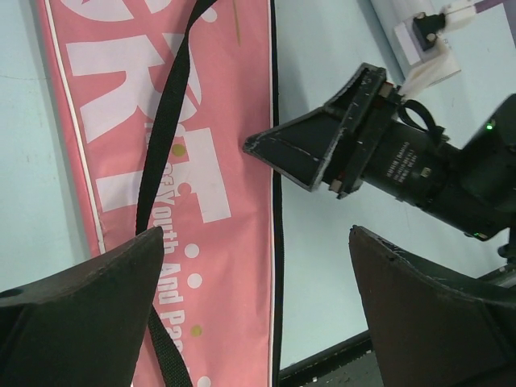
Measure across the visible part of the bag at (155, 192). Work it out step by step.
Actual size ≈ 17.4 cm
Endpoints: (78, 196), (280, 188)
Size in pixels = √((280 − 78)² + (196 − 188)²) = 202 px
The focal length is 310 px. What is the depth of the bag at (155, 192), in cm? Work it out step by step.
Distance from the camera = focal length × actual size ÷ size in pixels = 310 × 17.4 ÷ 202 = 26.7 cm
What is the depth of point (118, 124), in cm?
26.3
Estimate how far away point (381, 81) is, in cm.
21.4
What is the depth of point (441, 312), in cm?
7.3
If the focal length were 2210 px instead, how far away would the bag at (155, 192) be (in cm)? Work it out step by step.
Distance from the camera = focal length × actual size ÷ size in pixels = 2210 × 17.4 ÷ 202 = 190.4 cm
